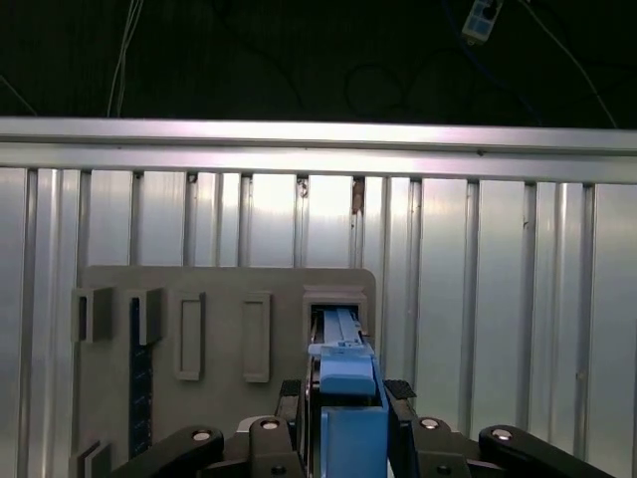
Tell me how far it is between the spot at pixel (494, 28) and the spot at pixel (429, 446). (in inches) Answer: about 49.5 in
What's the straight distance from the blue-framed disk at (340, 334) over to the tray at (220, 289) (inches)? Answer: about 4.6 in
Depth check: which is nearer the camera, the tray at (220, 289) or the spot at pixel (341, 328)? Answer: the spot at pixel (341, 328)
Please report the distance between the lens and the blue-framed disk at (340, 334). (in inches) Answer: about 7.2 in
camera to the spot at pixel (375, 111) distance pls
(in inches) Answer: about 43.1 in
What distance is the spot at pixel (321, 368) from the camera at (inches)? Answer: about 5.3 in
